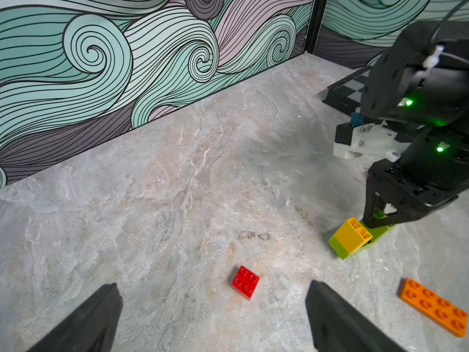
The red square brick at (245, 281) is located 22 centimeters from the end effector's fingertips.
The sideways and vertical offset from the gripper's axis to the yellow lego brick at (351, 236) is 20 centimeters to the right and 11 centimeters down.
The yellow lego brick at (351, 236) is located 28 centimeters from the end effector's fingertips.
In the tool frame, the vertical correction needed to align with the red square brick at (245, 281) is 17 centimeters down.
